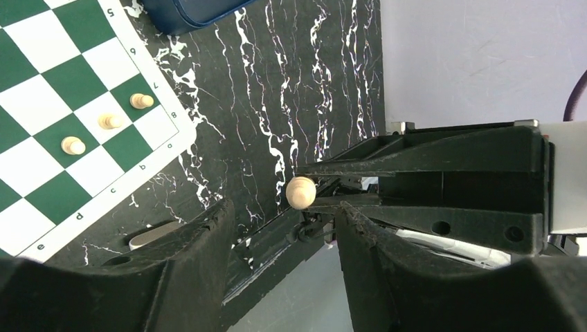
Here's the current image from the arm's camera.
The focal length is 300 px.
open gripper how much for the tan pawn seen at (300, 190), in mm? Approximately 16 millimeters.
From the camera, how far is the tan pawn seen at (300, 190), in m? Approximately 0.161 meters.
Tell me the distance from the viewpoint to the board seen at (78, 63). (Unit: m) Approximately 0.263 meters.
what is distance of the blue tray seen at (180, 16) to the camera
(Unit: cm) Approximately 27.5 centimeters.
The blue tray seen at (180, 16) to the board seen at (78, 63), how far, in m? Approximately 0.099 meters.
